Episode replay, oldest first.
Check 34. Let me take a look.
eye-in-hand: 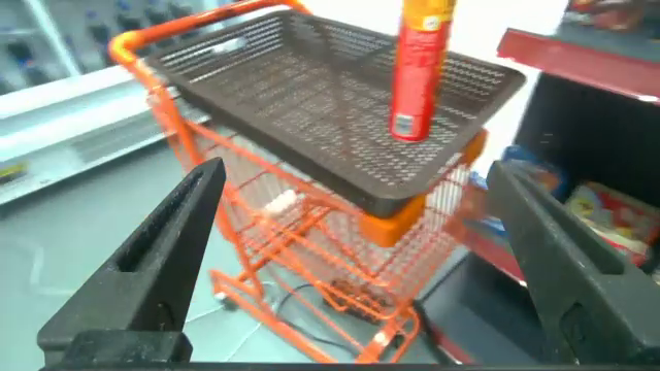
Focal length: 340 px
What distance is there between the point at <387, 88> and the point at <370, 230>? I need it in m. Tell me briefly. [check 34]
Straight line: 0.314 m.

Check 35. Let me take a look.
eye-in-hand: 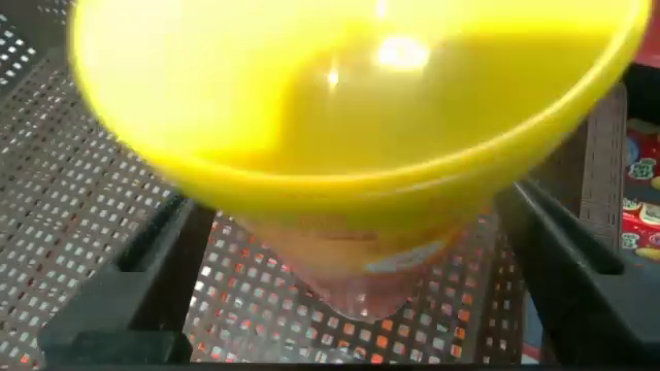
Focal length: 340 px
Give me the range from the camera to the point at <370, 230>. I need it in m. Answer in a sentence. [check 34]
The camera is 0.379 m from the point at <370, 230>.

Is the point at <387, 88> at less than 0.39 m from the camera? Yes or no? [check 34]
no

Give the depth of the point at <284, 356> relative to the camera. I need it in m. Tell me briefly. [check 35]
Estimated at 0.205 m.

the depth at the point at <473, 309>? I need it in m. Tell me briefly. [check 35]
Roughly 0.203 m from the viewpoint.

